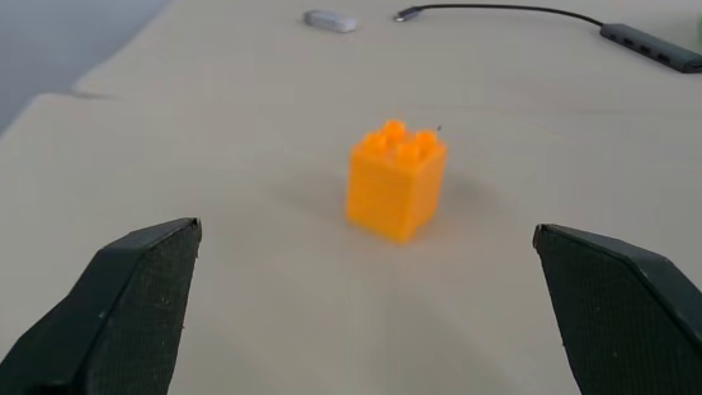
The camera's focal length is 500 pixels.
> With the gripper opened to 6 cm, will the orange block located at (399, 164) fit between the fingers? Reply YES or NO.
YES.
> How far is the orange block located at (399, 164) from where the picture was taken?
Roughly 0.21 m.
